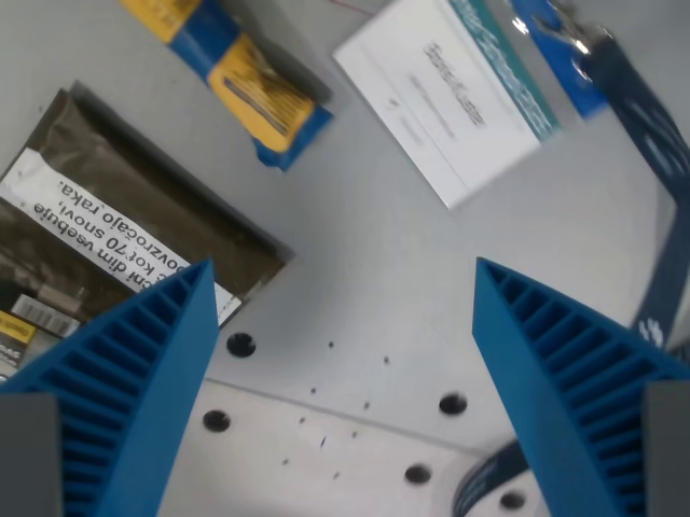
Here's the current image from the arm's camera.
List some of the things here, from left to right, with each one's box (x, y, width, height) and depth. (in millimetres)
brown tobacco pouch: [0, 92, 284, 232]; 357 mm
blue yellow snack wrapper: [120, 0, 212, 170]; 311 mm
dark blue lanyard: [454, 36, 236, 481]; 339 mm

